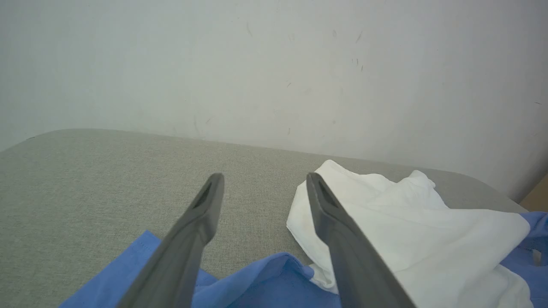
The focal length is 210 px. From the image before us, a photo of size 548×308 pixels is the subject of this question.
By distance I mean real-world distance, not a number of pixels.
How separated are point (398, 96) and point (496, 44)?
29.7cm

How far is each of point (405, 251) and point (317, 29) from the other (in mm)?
475

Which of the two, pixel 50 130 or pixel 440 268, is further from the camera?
pixel 50 130

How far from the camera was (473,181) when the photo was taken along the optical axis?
0.477 m

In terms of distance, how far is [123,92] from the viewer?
0.528m

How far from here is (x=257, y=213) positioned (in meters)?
0.263

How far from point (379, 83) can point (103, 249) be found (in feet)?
2.116

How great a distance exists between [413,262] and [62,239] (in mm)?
356

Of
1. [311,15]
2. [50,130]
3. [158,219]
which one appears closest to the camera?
[158,219]

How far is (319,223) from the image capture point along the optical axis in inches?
3.16

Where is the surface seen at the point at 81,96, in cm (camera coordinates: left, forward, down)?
(49.1, 52.2, -13.7)

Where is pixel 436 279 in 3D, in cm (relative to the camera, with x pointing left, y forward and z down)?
(-15.3, 18.9, 12.2)

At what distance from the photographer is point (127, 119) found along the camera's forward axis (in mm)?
565

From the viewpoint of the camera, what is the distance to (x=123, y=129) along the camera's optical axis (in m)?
0.576

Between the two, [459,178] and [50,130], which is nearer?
[459,178]

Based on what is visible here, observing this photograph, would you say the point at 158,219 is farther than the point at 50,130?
No

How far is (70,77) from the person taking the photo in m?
0.496

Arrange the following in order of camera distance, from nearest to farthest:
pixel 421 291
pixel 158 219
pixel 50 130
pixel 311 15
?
pixel 421 291 < pixel 158 219 < pixel 311 15 < pixel 50 130

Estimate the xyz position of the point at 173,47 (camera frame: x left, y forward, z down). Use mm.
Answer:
(231, 485, -240)

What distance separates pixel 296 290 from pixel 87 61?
0.646 meters

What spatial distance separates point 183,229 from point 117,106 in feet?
2.036

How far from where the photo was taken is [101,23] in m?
0.447

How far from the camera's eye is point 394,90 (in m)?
0.579
